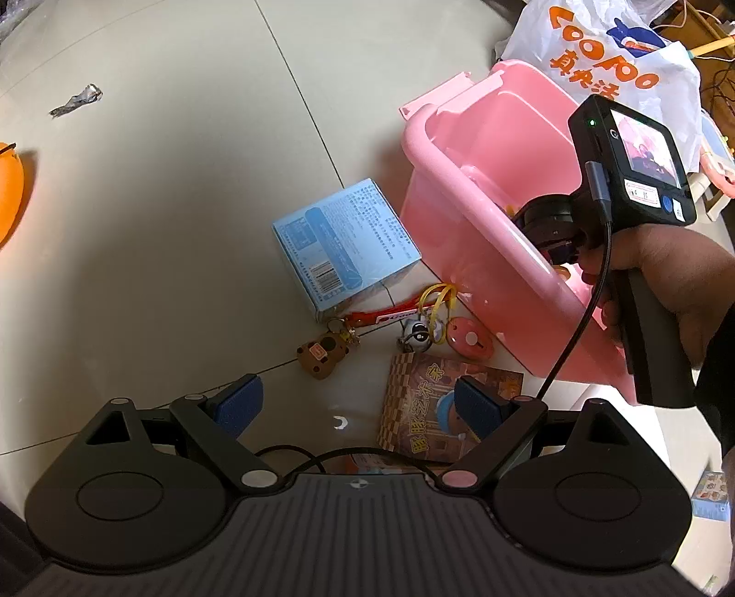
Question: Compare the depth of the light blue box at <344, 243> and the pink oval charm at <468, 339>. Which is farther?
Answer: pink oval charm

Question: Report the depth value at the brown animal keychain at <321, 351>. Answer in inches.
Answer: 11.1

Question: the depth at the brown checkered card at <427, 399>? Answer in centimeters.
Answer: 25.0

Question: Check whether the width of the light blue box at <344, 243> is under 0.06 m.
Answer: No.

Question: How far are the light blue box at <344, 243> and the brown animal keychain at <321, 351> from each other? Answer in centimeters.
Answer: 9.1

